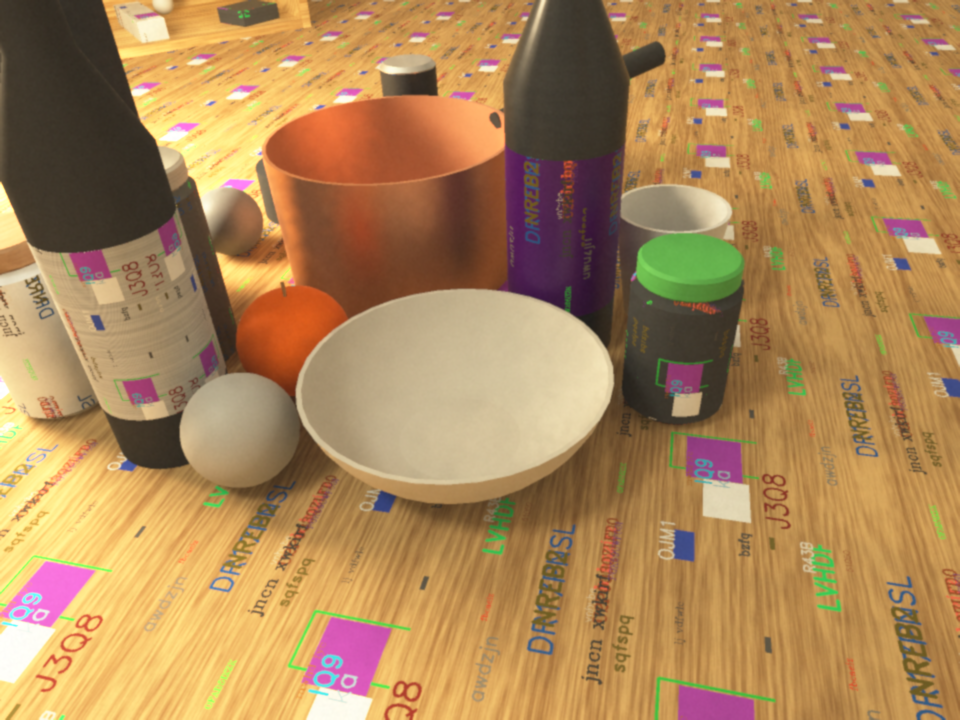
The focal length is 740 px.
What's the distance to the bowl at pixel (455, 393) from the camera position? 20 inches
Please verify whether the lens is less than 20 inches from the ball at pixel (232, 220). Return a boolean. false
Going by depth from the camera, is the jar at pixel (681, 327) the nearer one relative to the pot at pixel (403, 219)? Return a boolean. true
